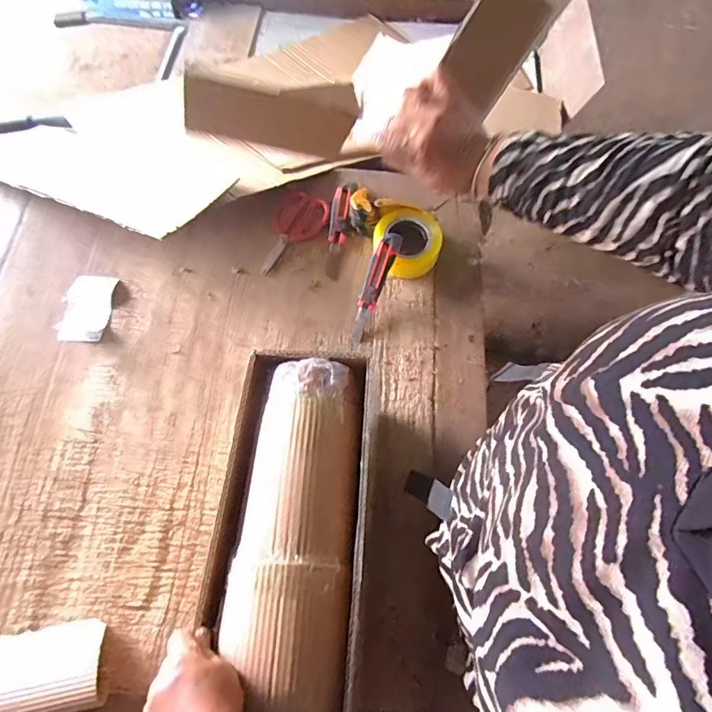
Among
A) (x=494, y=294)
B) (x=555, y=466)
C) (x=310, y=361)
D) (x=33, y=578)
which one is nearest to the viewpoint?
(x=555, y=466)

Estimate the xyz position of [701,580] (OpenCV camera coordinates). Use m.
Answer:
(0.120, 0.078, 0.162)

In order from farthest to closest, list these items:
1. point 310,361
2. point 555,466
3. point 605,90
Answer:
point 605,90
point 310,361
point 555,466

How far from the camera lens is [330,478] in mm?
504

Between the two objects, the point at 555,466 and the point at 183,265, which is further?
the point at 183,265

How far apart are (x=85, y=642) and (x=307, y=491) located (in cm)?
42.4

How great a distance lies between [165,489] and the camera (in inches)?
28.63

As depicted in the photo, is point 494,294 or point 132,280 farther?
point 494,294

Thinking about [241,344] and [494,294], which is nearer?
[241,344]

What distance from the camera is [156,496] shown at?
2.366 feet

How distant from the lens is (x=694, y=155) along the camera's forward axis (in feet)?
1.119

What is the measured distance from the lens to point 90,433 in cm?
75.2

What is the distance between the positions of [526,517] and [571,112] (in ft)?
4.019

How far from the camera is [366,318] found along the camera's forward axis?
82.3cm

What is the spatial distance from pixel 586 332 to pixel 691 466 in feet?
4.156

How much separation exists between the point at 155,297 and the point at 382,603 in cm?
63.5

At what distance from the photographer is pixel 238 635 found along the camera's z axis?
447 millimetres

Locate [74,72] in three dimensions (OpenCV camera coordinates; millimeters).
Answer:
(-1105, -1110, 1832)

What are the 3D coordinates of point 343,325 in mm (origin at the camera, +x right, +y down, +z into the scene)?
(-23, -53, 820)

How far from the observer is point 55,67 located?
71.86 inches

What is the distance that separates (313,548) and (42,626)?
1.528 feet

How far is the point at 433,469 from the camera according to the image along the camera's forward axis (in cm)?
73.4

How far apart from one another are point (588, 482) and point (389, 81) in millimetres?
820
